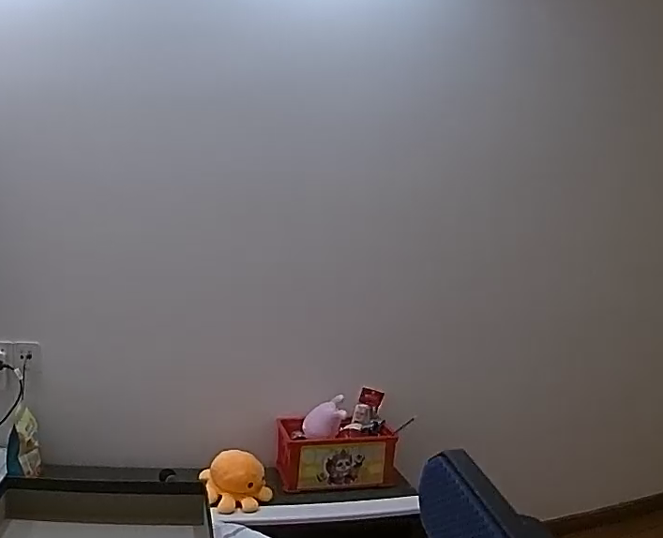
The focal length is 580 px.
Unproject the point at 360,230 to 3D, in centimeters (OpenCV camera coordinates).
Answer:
(9.1, -11.8, 178.5)

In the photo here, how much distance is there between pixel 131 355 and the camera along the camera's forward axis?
1606 millimetres

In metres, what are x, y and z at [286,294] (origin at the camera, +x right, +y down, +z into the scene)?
(-0.134, 0.077, 1.726)

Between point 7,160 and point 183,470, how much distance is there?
1.077 m

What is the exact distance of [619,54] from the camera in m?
2.083

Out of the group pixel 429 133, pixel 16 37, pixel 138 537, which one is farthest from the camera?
pixel 429 133

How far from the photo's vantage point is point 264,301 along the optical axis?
170.9 cm

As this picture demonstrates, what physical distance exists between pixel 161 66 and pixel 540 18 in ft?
4.660

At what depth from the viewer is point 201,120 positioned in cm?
165.2

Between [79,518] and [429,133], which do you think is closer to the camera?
[79,518]

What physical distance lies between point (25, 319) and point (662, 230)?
2406mm

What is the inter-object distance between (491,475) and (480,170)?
104.9 centimetres

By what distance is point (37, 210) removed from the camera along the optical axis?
152.7 cm

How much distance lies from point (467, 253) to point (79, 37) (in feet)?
4.616

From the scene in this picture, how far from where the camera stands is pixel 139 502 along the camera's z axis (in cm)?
68.2

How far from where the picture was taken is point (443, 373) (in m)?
1.872

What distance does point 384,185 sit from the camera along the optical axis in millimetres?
1805

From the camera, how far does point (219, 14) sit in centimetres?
166.4

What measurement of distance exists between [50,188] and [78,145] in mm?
154

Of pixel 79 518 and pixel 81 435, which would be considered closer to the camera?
pixel 79 518

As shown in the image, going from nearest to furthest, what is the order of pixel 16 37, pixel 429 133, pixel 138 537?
pixel 138 537 < pixel 16 37 < pixel 429 133

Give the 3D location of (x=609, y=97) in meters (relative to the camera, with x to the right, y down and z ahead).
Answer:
(1.149, -0.664, 2.062)

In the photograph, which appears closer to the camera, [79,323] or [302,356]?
[79,323]
